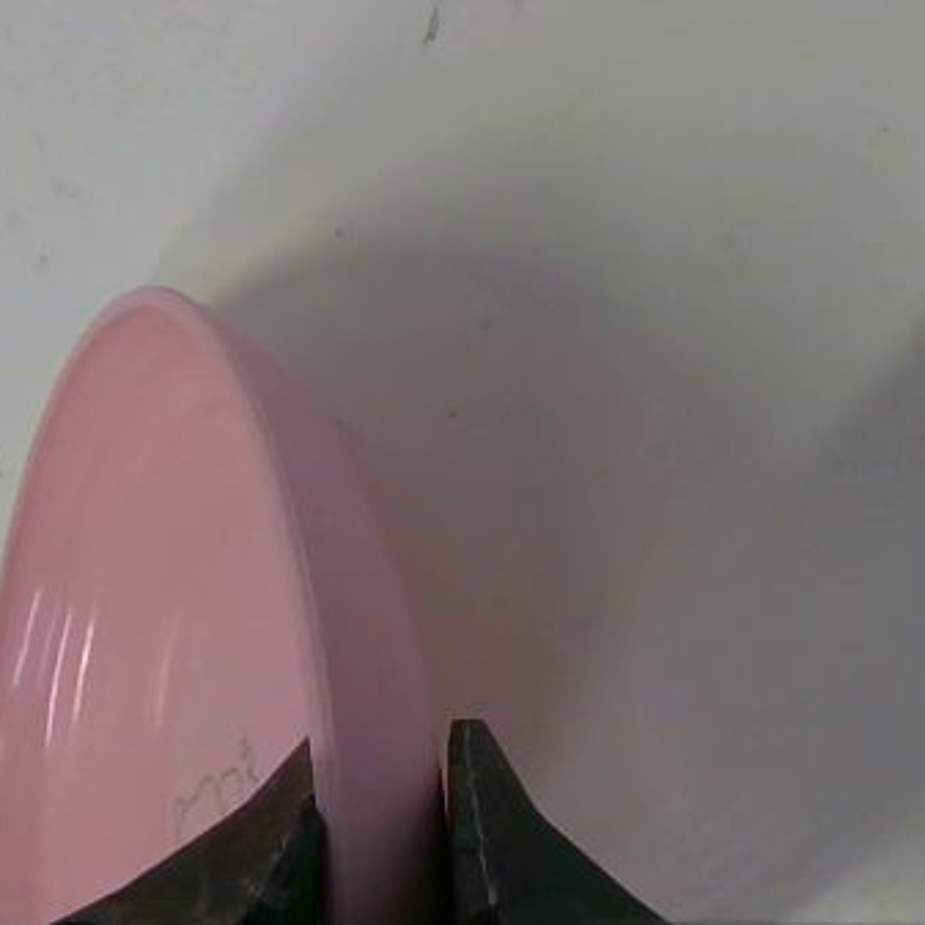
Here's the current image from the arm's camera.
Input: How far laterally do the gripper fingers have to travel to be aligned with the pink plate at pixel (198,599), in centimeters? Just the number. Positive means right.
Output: -4.8
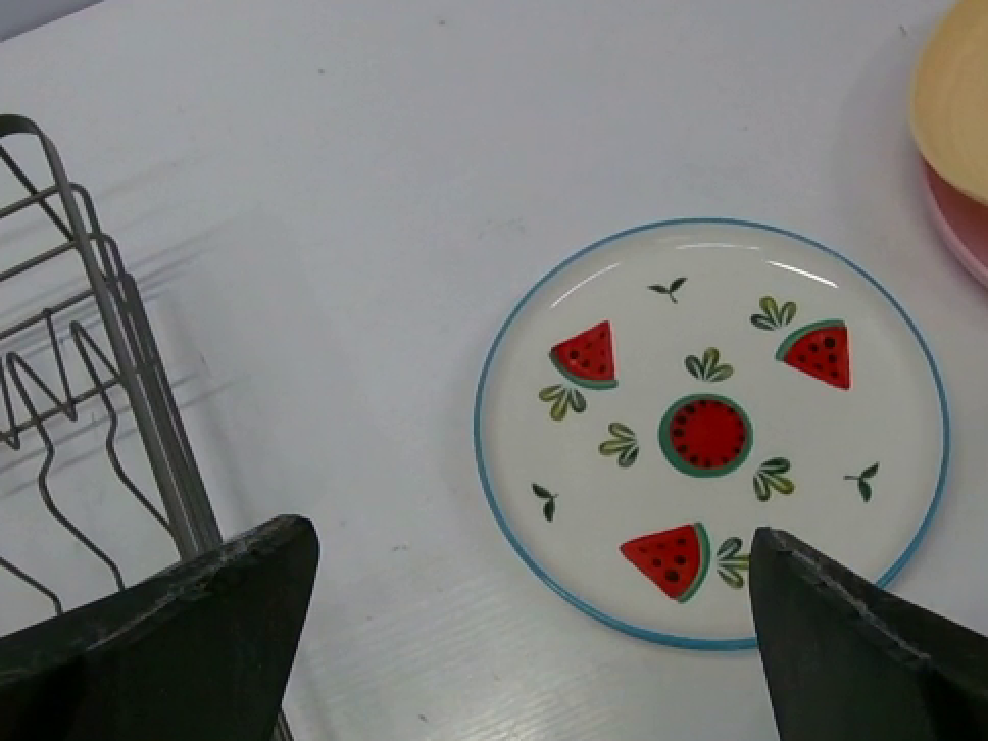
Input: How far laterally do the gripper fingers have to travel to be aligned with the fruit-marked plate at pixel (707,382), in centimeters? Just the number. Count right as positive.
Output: 7.4
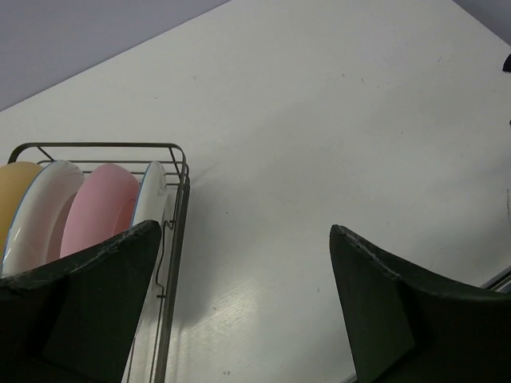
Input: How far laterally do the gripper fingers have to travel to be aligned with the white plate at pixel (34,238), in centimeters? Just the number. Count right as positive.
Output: -20.6
